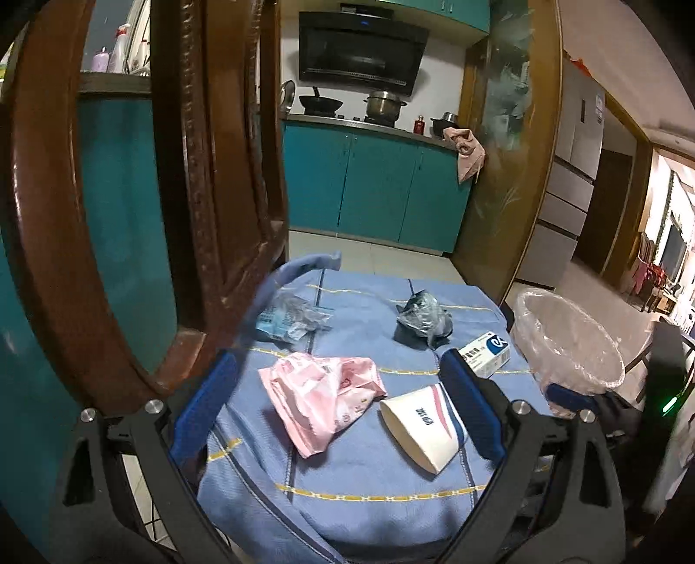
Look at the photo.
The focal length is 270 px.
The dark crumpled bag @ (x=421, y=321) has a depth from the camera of 32 cm.
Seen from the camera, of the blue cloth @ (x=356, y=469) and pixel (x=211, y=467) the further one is the blue cloth @ (x=356, y=469).
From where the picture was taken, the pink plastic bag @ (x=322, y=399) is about 20 cm away.
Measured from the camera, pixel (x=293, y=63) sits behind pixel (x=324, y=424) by 142 cm.
